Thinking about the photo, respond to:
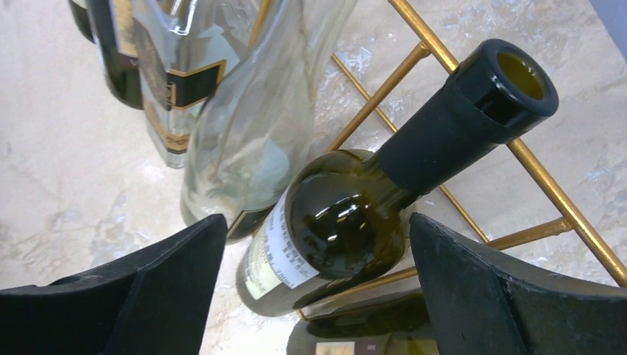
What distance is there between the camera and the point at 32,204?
0.420 metres

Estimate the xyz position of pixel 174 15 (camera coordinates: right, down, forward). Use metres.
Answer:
(-0.083, -0.095, 0.181)

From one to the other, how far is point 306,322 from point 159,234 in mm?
214

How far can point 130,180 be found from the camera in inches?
15.40

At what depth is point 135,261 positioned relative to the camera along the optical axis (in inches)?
3.40

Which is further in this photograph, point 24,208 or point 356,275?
point 24,208

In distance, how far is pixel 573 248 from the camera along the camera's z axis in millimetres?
296

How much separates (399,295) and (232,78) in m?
0.159

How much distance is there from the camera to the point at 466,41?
317mm

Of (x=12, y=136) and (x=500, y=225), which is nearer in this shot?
(x=500, y=225)

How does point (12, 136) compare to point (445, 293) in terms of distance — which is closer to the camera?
point (445, 293)

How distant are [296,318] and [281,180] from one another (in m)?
0.202

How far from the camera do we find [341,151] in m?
0.168

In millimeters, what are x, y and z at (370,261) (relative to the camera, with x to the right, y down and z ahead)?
(25, 39, 157)

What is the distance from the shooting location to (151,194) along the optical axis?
1.263ft

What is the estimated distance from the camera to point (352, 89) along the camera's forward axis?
0.339m

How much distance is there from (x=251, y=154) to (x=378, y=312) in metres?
0.123

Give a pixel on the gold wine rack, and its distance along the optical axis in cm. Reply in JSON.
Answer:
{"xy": [548, 188], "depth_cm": 11.6}
